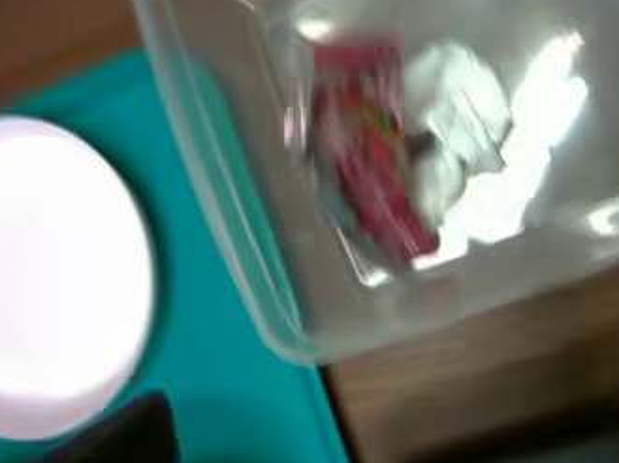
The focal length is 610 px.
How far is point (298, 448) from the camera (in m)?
0.34
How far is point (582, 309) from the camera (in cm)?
30.7
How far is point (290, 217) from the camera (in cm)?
33.7
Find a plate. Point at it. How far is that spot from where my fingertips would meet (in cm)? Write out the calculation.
Where the fingertips would meet: at (398, 427), depth ≈ 9.5 cm
Plate: at (17, 255), depth ≈ 36.5 cm
Ahead = object depth - fingertip depth = 36.5 - 9.5 = 27.0 cm
Right of the fingertips ≈ -23.0 cm
Down from the fingertips ≈ -0.3 cm
Distance = sqrt(ahead^2 + right^2 + down^2) = sqrt(27.0^2 + (-23.0)^2 + (-0.3)^2) = 35.5 cm
